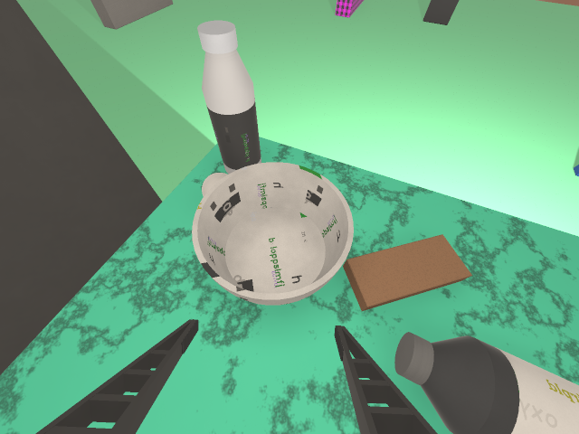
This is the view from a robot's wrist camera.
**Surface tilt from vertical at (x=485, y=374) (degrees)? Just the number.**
54

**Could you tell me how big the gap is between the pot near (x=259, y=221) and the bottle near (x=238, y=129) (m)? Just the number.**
0.044

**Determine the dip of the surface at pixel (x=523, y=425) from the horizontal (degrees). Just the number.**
25

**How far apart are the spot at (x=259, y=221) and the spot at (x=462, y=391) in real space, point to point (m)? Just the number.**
0.205

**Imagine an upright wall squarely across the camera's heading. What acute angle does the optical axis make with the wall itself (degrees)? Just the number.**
33

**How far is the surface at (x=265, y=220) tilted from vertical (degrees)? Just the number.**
90

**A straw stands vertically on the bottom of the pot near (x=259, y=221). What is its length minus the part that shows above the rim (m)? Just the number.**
0.055

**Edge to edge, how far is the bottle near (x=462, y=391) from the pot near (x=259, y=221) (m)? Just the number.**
0.068

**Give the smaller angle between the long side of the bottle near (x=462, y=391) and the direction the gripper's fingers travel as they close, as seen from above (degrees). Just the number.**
24

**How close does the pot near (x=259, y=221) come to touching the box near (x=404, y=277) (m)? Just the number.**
0.011

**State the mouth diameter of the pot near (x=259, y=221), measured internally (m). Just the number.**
0.123

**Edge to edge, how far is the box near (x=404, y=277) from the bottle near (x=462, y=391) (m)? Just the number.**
0.028

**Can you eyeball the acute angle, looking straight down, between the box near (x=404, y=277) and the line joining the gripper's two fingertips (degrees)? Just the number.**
18

